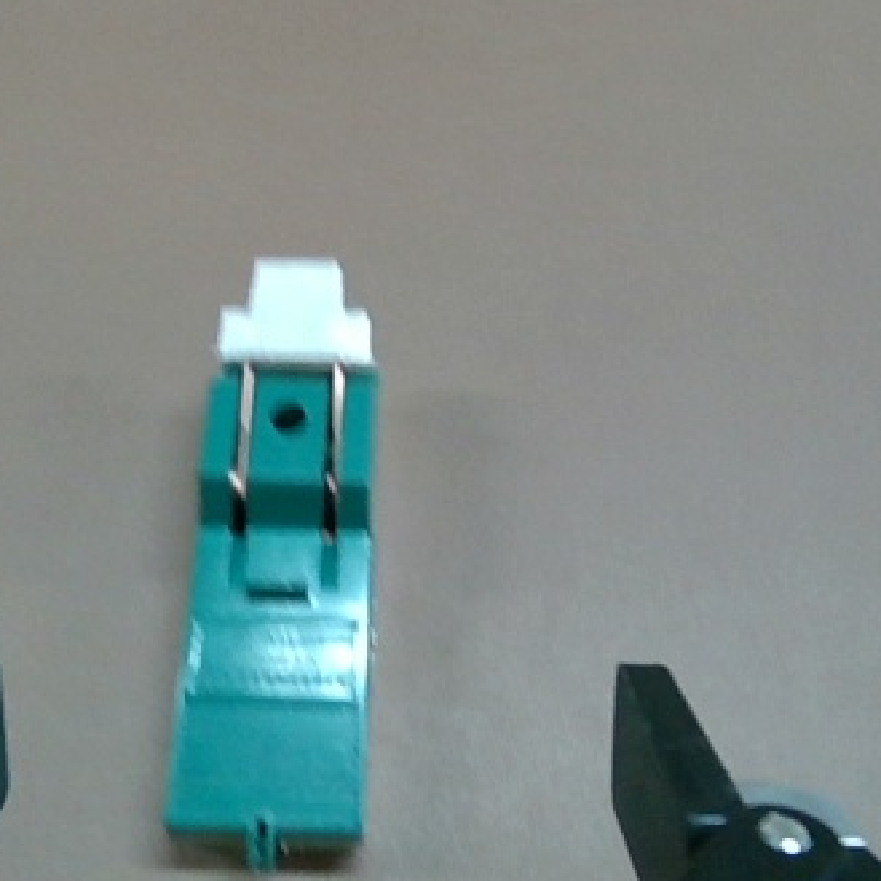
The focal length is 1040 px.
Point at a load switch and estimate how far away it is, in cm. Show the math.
Position in the image: (285, 614)
Opposite edges: (262, 869), (290, 262)
Apparent size = √((290 − 262)² + (869 − 262)²) = 608 px
Actual size ≈ 14.2 cm
Depth = focal length × actual size ÷ apparent size = 1040 × 14.2 ÷ 608 = 24.3 cm
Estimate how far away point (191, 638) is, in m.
0.24
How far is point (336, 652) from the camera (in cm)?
23.8
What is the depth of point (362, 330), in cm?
26.1
